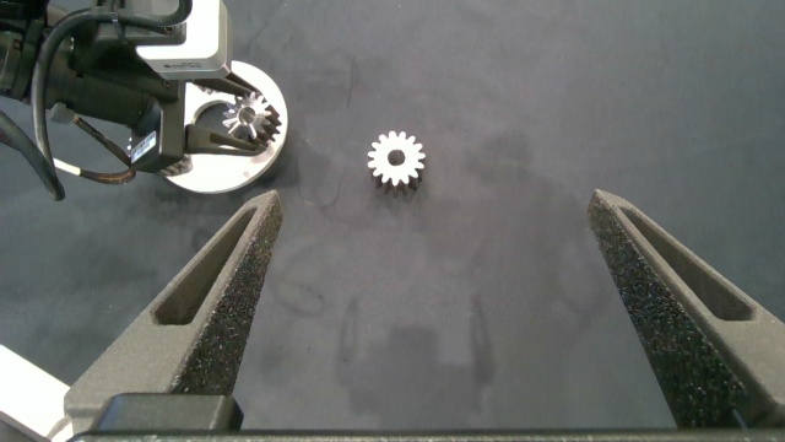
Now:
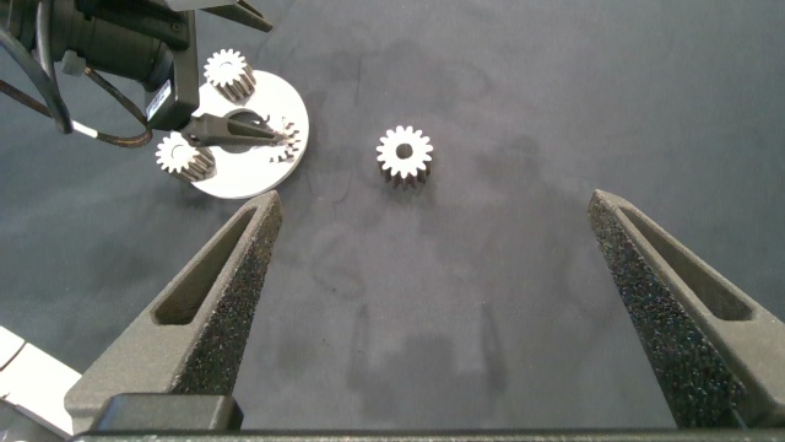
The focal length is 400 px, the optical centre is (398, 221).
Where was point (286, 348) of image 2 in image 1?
[270, 354]
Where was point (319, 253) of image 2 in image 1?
[307, 258]
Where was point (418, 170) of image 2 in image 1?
[410, 177]
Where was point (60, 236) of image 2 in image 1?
[35, 232]
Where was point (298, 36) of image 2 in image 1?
[290, 32]
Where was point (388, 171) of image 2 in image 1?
[379, 177]
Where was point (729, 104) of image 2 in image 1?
[720, 120]
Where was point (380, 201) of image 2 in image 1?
[370, 207]
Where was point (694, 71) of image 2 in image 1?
[688, 85]
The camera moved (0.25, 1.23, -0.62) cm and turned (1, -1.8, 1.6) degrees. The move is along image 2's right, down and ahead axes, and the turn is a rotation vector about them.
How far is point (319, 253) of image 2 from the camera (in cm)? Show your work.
In image 1: (307, 258)
Lens distortion: small
Without the rotation = (307, 258) rotated by (-1, 1.8, -1.6) degrees = (321, 267)
Shift in y = 267 − 253 = 14 px
Pixels from centre = 267 − 221 = 46 px
Depth = (focal length × move down − pixels from centre × move ahead) ÷ shift = (400 × 1.23 − 46 × (-0.62)) ÷ 14 = (492 − (-28.52)) ÷ 14 = 520.52 ÷ 14 = 37.2 cm
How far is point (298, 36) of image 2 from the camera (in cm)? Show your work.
In image 1: (290, 32)
Lens distortion: small
Without the rotation = (290, 32) rotated by (-1, 1.8, -1.6) degrees = (299, 45)
Shift in y = 45 − 36 = 9 px, too small to triangulate
Depth ≈ 42.8 cm
